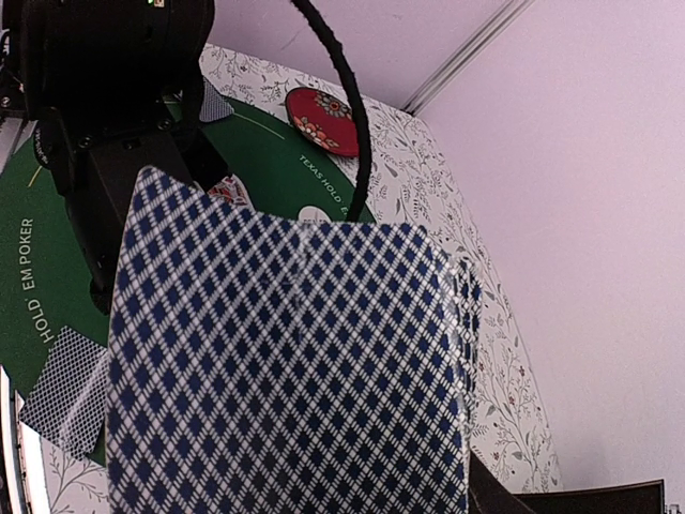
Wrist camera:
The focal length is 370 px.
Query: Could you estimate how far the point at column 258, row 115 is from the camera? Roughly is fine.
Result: 49 centimetres.
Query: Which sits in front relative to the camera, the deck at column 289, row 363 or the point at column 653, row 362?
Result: The deck at column 289, row 363 sits closer.
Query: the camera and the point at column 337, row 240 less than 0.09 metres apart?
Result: yes
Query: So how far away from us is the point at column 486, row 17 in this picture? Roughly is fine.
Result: Close to 64 centimetres.
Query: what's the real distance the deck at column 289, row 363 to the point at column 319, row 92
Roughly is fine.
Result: They're about 61 centimetres apart.
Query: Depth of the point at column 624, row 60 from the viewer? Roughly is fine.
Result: The camera is 45 centimetres from the point at column 624, row 60.
